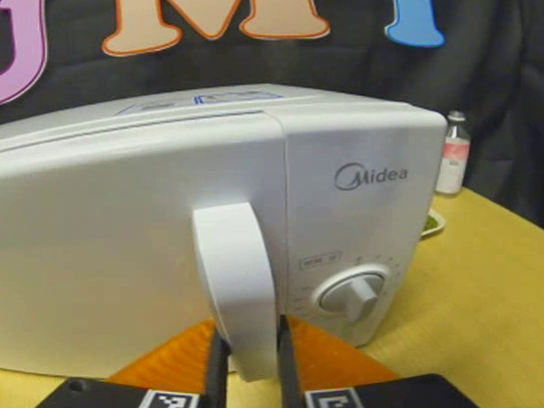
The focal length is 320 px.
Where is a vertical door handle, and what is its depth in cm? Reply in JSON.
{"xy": [235, 280], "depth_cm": 9.7}
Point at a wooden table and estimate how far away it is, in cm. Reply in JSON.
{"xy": [508, 290], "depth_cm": 25.6}
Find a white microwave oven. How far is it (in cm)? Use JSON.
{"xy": [89, 238], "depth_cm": 11.0}
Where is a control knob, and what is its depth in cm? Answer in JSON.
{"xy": [350, 297], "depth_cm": 15.0}
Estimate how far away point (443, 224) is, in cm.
38.0
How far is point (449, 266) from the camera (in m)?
0.314
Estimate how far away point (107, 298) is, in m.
0.129
